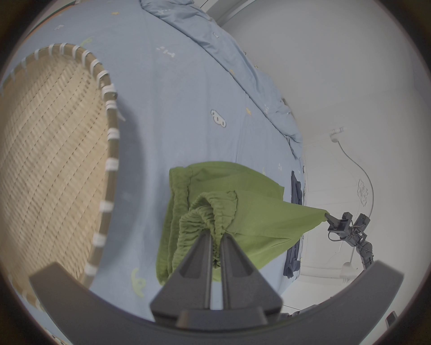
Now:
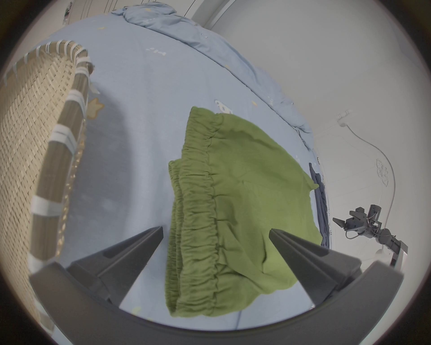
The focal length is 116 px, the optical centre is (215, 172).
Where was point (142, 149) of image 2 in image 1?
[150, 156]
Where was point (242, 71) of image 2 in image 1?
[245, 78]
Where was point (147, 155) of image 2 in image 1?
[153, 161]
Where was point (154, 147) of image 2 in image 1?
[158, 155]
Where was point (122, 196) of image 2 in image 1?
[135, 190]
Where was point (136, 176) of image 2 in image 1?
[145, 177]
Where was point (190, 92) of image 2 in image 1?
[191, 102]
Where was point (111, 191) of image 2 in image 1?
[127, 186]
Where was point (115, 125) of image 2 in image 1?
[129, 134]
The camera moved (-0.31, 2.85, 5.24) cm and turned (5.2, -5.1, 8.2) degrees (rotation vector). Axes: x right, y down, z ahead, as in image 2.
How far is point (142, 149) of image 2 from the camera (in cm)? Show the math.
Same point in image 1: (150, 156)
Lens distortion: too large to triangulate
Depth ≈ 11.2 cm
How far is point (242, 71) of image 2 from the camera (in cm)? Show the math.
Same point in image 1: (245, 78)
Lens distortion: too large to triangulate
Depth ≈ 37.8 cm
